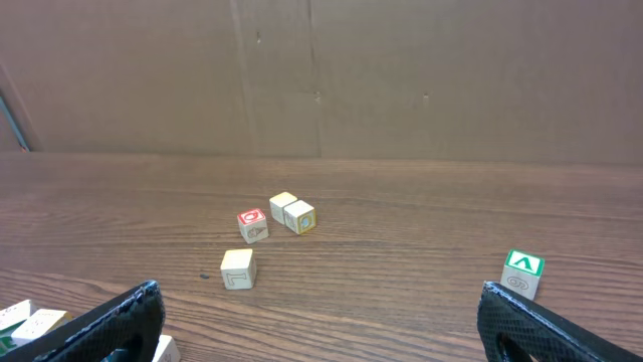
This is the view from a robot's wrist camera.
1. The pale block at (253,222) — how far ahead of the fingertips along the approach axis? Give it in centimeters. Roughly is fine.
~28 cm
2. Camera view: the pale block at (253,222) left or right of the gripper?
left
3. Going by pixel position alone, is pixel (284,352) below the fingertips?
yes
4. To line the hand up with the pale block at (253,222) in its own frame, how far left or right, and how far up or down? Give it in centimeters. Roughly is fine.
8 cm to the left and 15 cm down
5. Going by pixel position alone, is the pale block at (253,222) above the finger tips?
yes
